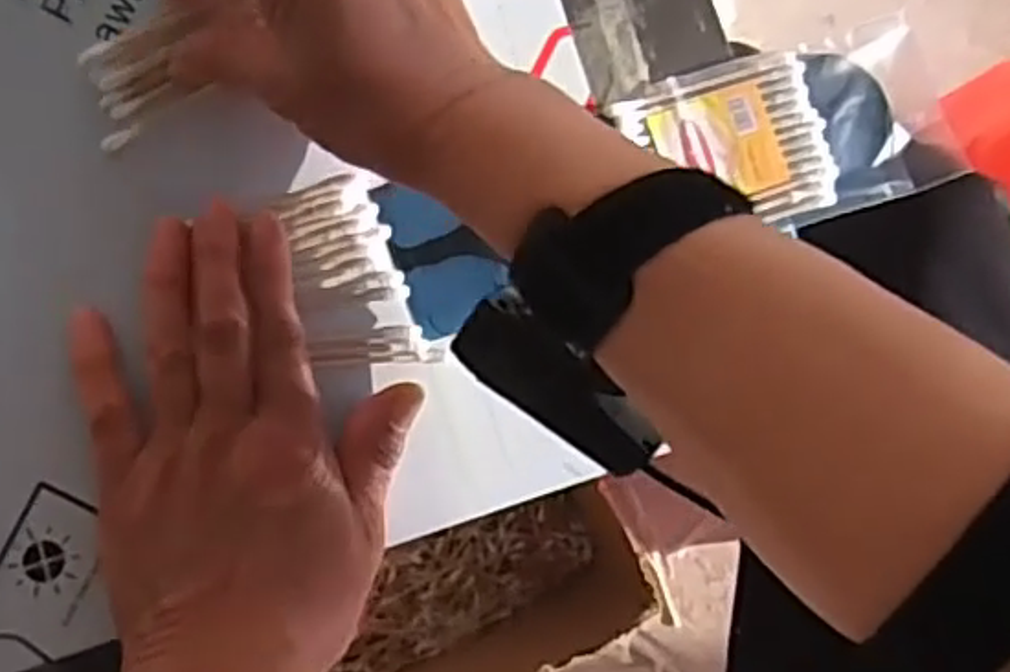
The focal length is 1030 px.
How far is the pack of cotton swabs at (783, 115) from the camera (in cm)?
38.4
